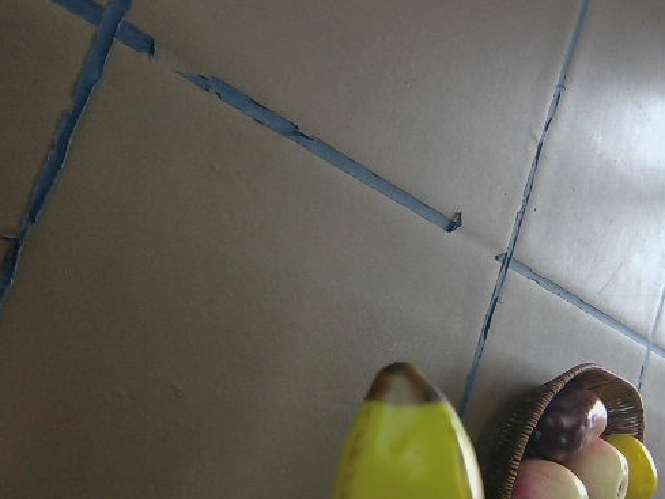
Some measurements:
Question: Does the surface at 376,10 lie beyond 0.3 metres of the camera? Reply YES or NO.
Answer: YES

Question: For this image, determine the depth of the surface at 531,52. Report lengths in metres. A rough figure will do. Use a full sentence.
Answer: Along the camera's viewing axis, the surface at 531,52 is 0.55 metres out.

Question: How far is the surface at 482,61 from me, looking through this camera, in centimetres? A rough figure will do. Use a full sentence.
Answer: From where the picture was taken, the surface at 482,61 is about 51 centimetres away.

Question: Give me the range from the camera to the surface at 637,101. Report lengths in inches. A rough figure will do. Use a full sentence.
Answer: From where the picture was taken, the surface at 637,101 is about 28 inches away.

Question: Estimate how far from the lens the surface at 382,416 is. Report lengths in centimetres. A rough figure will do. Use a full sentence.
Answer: Seen from the camera, the surface at 382,416 lies at a depth of 13 centimetres.

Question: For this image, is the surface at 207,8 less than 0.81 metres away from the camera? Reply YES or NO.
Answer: YES

